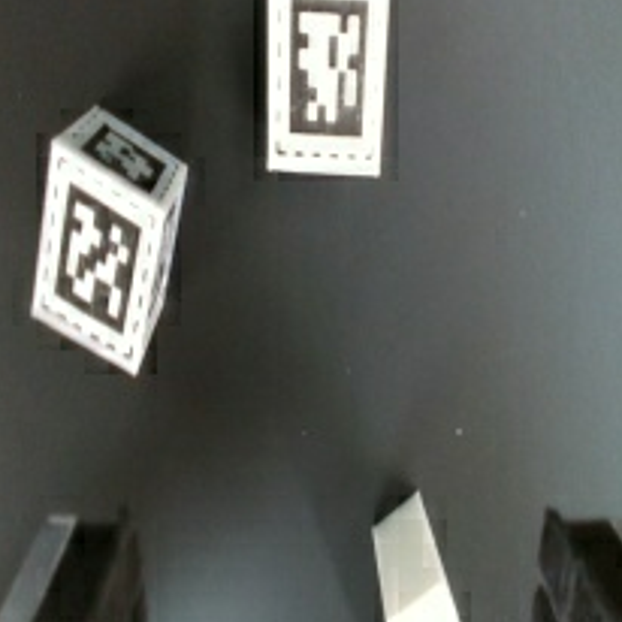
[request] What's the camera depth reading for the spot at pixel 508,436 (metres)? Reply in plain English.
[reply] I'd say 0.186 metres.
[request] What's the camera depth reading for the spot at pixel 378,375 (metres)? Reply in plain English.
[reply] I'd say 0.178 metres.
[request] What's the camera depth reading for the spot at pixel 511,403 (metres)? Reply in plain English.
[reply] I'd say 0.183 metres.
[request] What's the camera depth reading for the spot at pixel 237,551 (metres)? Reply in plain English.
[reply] I'd say 0.193 metres.
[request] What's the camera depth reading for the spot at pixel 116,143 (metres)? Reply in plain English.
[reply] I'd say 0.146 metres.
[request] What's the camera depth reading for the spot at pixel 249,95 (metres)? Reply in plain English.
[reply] I'd say 0.155 metres.
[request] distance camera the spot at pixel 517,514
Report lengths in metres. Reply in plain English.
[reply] 0.194 metres or so.
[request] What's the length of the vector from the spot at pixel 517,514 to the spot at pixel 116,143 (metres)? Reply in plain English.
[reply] Straight line: 0.168 metres.
